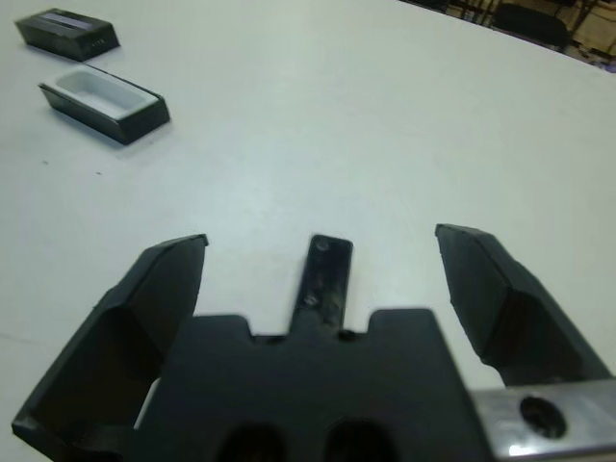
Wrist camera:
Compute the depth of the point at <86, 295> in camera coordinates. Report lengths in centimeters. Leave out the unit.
16.0
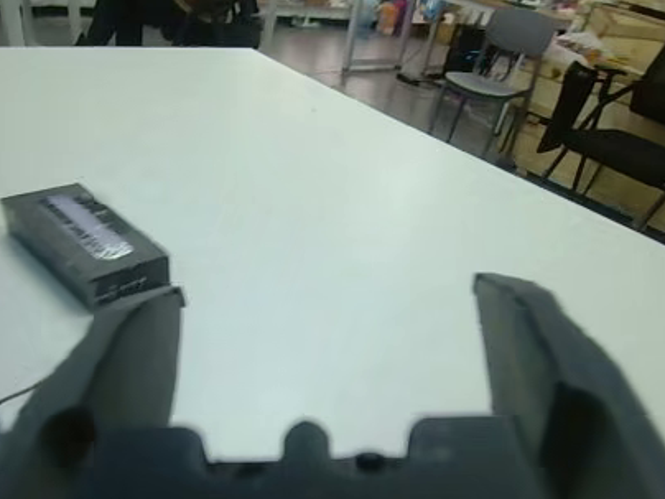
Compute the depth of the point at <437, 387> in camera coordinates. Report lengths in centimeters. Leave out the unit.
29.1
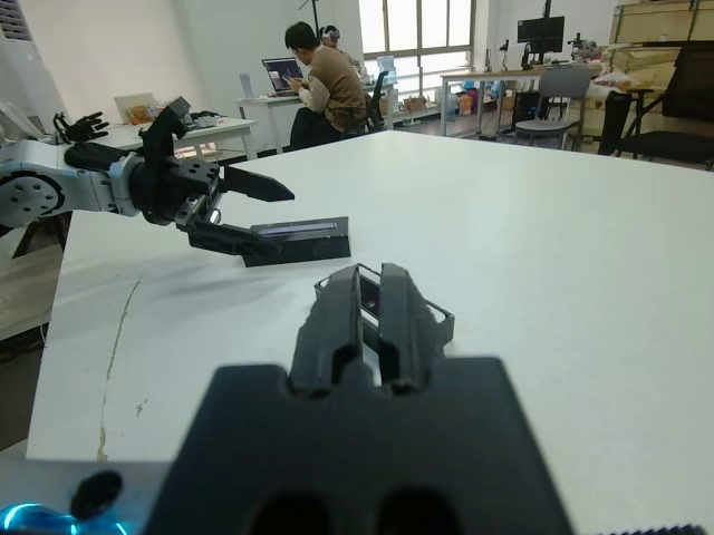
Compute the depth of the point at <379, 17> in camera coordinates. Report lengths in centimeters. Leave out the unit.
381.2
